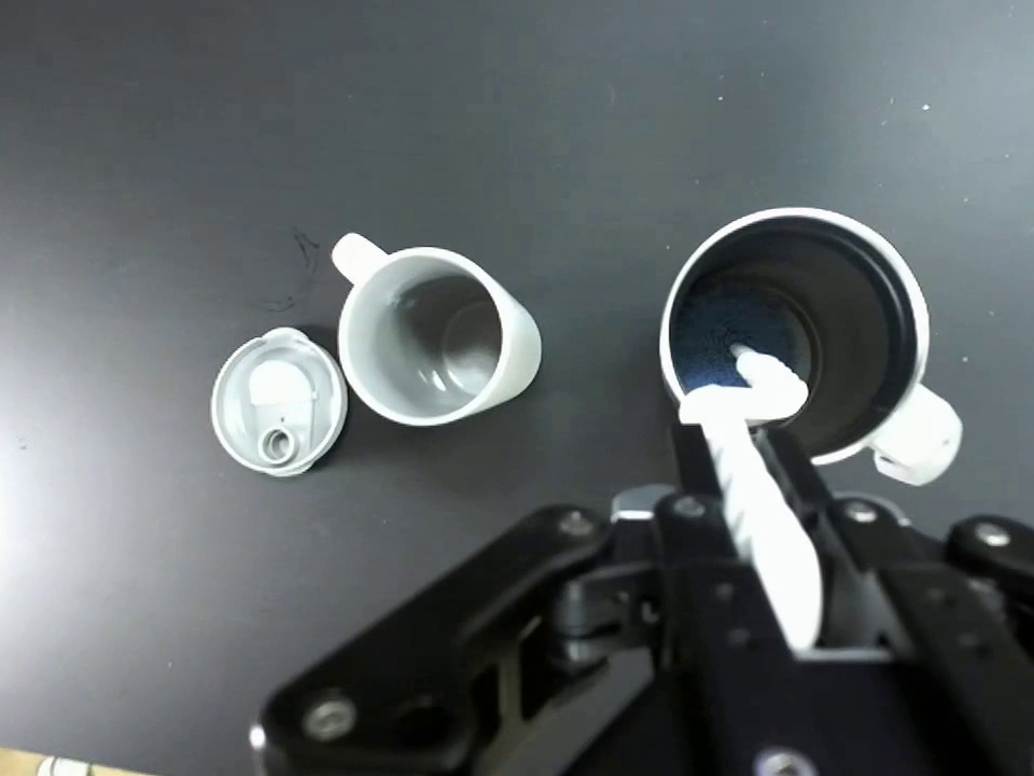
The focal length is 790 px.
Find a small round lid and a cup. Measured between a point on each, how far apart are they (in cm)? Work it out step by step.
Small round lid: pixel (278, 386), depth ≈ 51.0 cm
Cup: pixel (441, 346), depth ≈ 49.6 cm
Offset across the image ≈ 11.0 cm
Depth offset = 51.0 − 49.6 = 1.4 cm
Straight-line distance = √(offset across the image² + depth offset²) = √(11.0² + 1.4²) = 11.1 cm
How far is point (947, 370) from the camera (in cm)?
47.3
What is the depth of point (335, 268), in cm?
51.8
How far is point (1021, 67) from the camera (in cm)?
46.7
